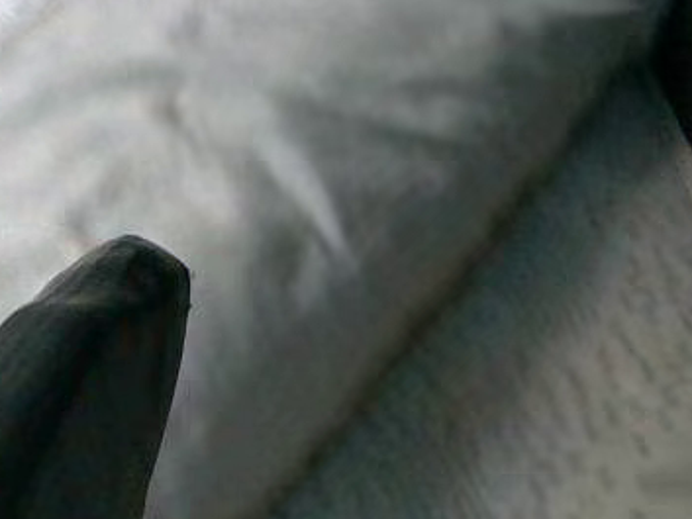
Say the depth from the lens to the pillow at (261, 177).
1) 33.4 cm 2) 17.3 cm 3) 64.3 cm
1
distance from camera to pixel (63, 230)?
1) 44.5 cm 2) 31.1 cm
2
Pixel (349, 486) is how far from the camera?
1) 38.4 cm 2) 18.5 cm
1
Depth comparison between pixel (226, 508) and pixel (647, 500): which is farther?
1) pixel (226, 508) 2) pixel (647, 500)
2
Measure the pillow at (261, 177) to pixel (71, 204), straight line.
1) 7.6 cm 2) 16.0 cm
1
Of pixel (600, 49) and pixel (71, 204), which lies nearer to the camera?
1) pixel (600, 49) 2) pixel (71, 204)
2
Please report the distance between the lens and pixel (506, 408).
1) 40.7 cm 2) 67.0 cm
1
